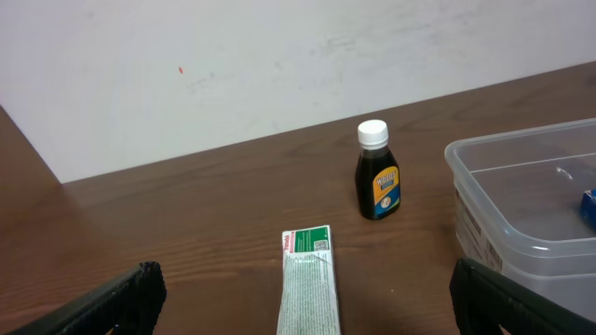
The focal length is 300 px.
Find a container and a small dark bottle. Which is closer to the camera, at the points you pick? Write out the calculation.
Container: at (524, 170), depth ≈ 27.8 cm
Small dark bottle: at (377, 167), depth ≈ 31.5 cm
Comparison: 27.8 < 31.5
Closer: container
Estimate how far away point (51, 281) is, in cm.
38.5
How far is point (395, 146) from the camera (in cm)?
48.0
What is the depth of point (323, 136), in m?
0.567
